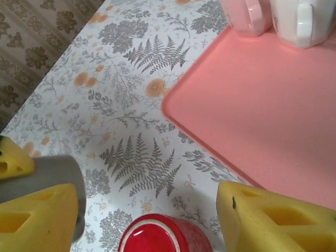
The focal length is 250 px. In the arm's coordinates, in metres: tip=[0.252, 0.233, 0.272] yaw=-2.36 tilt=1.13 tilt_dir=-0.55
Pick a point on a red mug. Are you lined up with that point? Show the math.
Red mug: at (161, 236)
Where the gripper would land if it went straight down: (250, 248)
Gap right in the image: about -0.072 m
Gap up in the image: about 0.010 m
Image right, in the arm's axes = (cos(yaw), sin(yaw)) = (cos(-2.36), sin(-2.36)) = (-0.710, -0.704)
Image up, in the arm's axes = (-sin(yaw), cos(yaw)) = (0.704, -0.710)
Move = gap right * image right + gap up * image up = -0.072 * (-0.710, -0.704) + 0.010 * (0.704, -0.710) = (0.058, 0.044) m
Target = tip + move = (0.252, 0.233) + (0.058, 0.044) = (0.310, 0.277) m
Length of the move = sqrt(0.058^2 + 0.044^2) = 0.073 m
Lined up (within 0.02 m)? 0.073 >= 0.02, so no
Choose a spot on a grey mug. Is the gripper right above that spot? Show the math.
Grey mug: at (60, 170)
Where the gripper would land if it went straight down: (250, 248)
Gap right in the image: about -0.134 m
Gap up in the image: about 0.061 m
Image right, in the arm's axes = (cos(yaw), sin(yaw)) = (cos(-2.36), sin(-2.36)) = (-0.710, -0.704)
Image up, in the arm's axes = (-sin(yaw), cos(yaw)) = (0.704, -0.710)
Move = gap right * image right + gap up * image up = -0.134 * (-0.710, -0.704) + 0.061 * (0.704, -0.710) = (0.138, 0.051) m
Target = tip + move = (0.252, 0.233) + (0.138, 0.051) = (0.390, 0.284) m
Length of the move = sqrt(0.138^2 + 0.051^2) = 0.147 m
Lined up (within 0.02 m)? 0.147 >= 0.02, so no
